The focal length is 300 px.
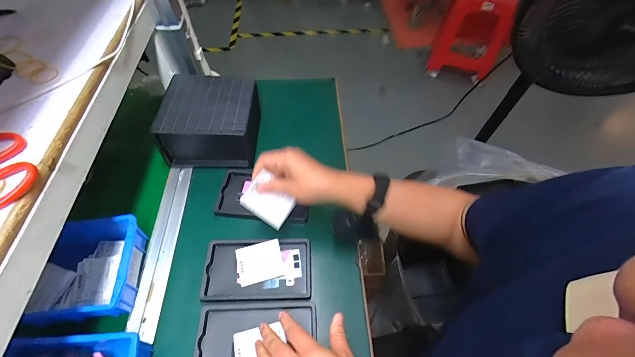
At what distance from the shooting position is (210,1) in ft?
7.231

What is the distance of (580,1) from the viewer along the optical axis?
48.0 cm

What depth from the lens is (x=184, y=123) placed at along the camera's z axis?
1.645 feet

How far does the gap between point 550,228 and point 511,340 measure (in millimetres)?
91

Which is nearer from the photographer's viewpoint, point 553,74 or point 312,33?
point 553,74

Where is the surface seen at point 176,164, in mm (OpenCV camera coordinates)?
(-266, -26, 565)

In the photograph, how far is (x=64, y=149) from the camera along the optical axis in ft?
1.039

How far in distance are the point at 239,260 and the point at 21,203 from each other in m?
0.264

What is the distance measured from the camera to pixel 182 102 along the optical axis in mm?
531

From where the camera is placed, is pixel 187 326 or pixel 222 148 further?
pixel 222 148

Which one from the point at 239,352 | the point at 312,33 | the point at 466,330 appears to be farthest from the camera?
the point at 312,33

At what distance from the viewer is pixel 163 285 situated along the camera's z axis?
18.05 inches

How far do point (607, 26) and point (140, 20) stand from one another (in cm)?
77.8

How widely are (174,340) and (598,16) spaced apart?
0.843 meters

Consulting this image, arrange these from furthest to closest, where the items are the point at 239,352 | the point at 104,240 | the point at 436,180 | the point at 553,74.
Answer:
the point at 436,180 → the point at 553,74 → the point at 104,240 → the point at 239,352

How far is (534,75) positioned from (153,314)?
827 mm

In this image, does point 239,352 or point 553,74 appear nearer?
point 239,352

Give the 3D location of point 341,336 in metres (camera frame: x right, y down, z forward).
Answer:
(0.028, 0.191, 0.361)

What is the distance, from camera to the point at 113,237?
0.472 meters

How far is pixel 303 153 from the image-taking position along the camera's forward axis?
1.404 feet

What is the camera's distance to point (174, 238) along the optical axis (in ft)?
1.621

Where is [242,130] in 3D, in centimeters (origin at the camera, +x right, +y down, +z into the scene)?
(-12.6, -8.1, 50.3)

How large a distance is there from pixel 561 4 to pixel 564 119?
1002mm
